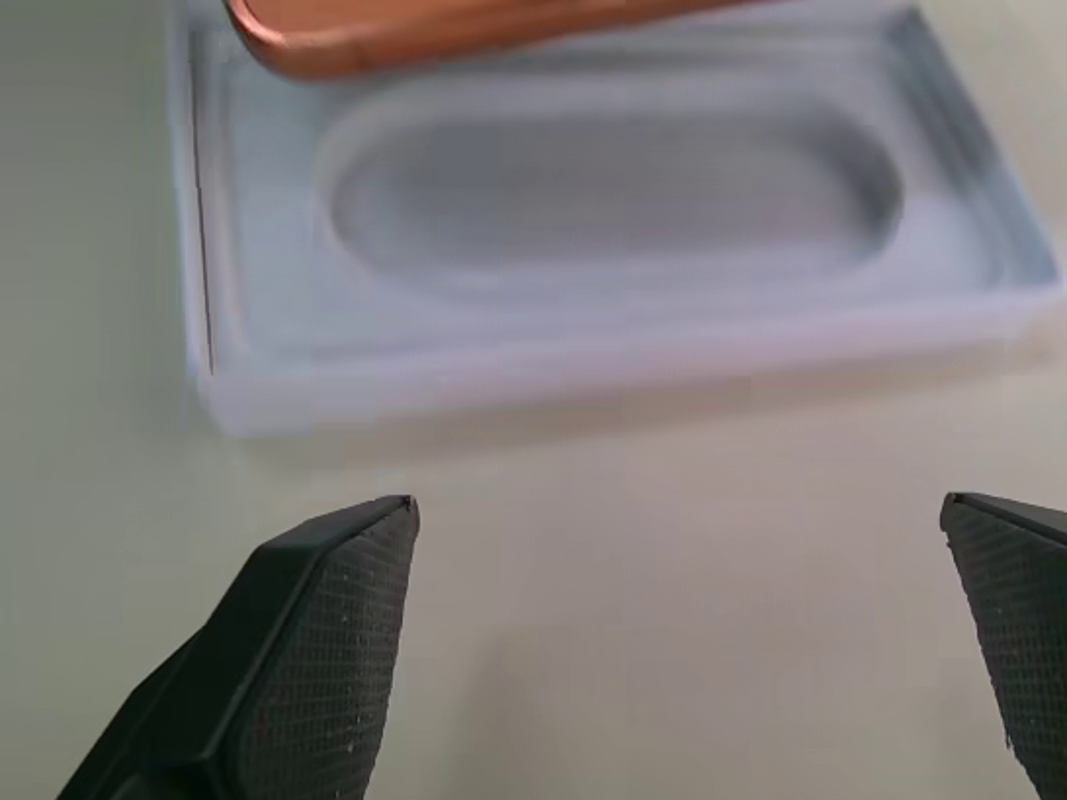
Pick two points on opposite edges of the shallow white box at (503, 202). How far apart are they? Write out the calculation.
True span ≈ 21.3 cm
Edge pixels: (183, 225), (1005, 166)
Span in pixels = √((1005 − 183)² + (225 − 166)²) = 824 px
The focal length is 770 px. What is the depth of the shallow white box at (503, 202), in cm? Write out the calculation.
Distance = focal length × true span ÷ span in pixels = 770 × 21.3 ÷ 824 = 19.9 cm
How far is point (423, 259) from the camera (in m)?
0.172
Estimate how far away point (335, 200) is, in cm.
17.3
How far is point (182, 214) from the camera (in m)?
0.163
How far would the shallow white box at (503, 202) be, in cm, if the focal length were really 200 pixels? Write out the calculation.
Distance = focal length × true span ÷ span in pixels = 200 × 21.3 ÷ 824 = 5.2 cm
